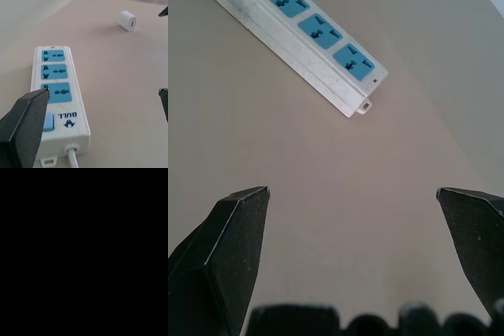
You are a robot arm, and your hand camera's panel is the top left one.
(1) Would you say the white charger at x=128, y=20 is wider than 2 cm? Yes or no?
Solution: Yes.
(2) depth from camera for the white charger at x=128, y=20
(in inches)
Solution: 16.4 in.
